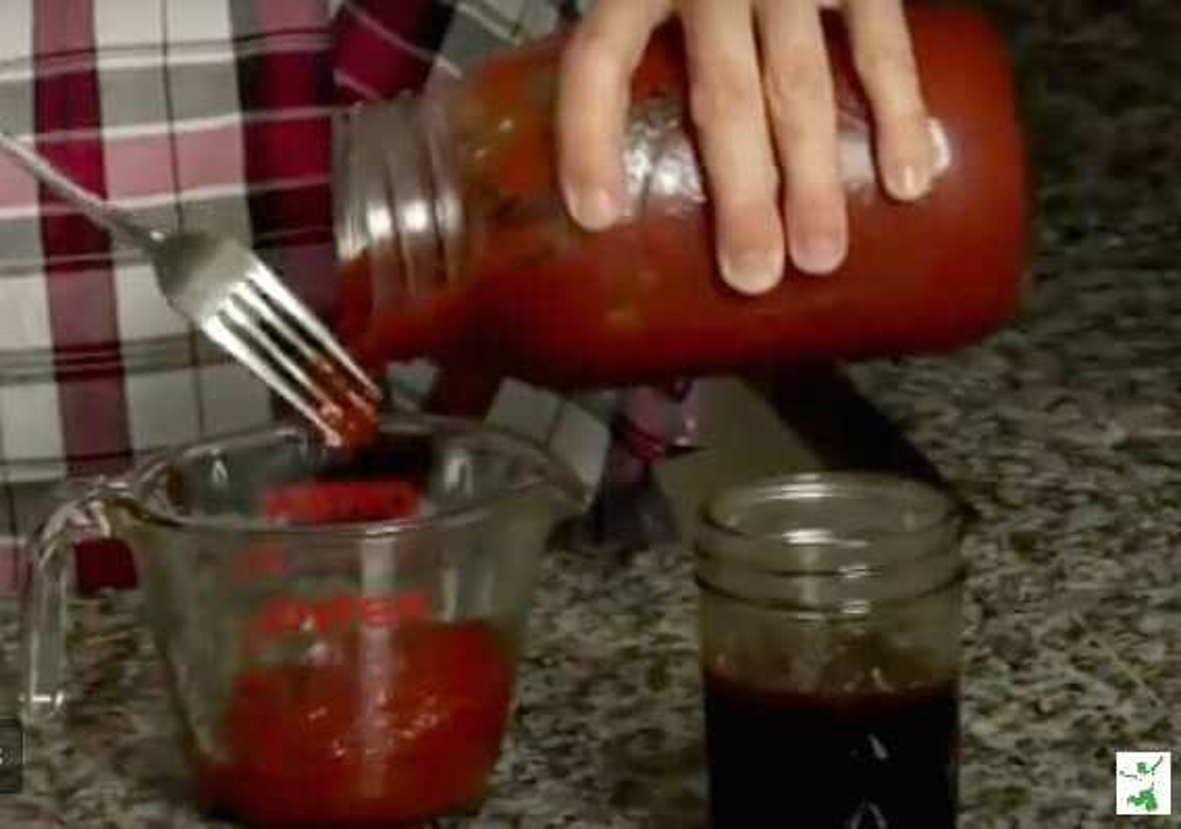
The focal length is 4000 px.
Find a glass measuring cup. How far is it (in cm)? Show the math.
Position in the image: (323, 611)
Edge pixels: (23, 628), (527, 599)
Size in the image = sqrt((527 - 23)^2 + (628 - 599)^2) = 505 px
Actual size ≈ 13.4 cm
Distance = focal length * actual size / size in the image = 4000 * 13.4 / 505 = 106.1 cm
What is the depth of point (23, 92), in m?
1.35
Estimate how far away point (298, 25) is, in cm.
136.3
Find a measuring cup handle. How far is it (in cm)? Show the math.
Position in the image: (55, 593)
Edge pixels: (25, 721), (84, 483)
Size in the image = sqrt((84 - 25)^2 + (721 - 483)^2) = 245 px
Actual size ≈ 6.6 cm
Distance = focal length * actual size / size in the image = 4000 * 6.6 / 245 = 107.8 cm
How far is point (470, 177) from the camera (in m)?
1.07
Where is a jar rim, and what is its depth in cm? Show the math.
Position in the image: (834, 489)
Edge pixels: (699, 528), (972, 514)
Size in the image = sqrt((972 - 699)^2 + (528 - 514)^2) = 273 px
Actual size ≈ 7.0 cm
Distance = focal length * actual size / size in the image = 4000 * 7.0 / 273 = 102.6 cm
